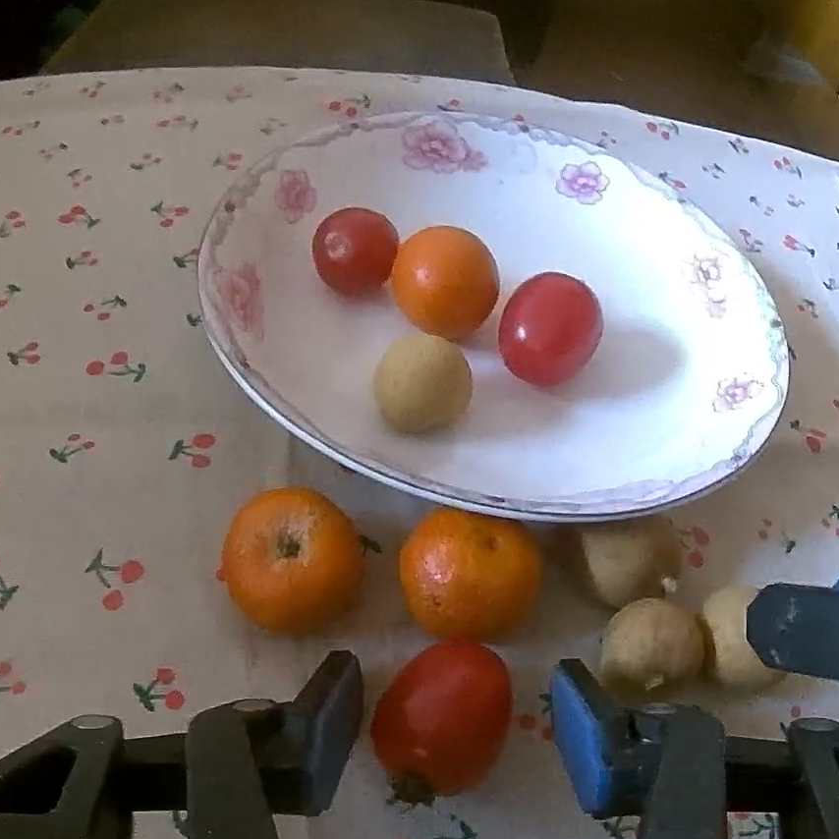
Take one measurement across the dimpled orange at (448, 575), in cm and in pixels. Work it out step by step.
Actual size ≈ 3.4 cm
Opposite edges: (398, 564), (539, 595)
Apparent size = √((539 - 398)² + (595 - 564)²) = 144 px
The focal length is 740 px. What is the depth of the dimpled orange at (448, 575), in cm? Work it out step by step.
Depth = focal length · actual size / apparent size = 740 · 3.4 / 144 = 17.5 cm
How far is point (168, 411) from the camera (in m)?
0.20
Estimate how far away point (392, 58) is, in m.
0.36
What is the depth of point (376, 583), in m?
0.19
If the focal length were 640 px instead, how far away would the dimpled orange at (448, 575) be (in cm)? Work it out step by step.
Depth = focal length · actual size / apparent size = 640 · 3.4 / 144 = 15.1 cm
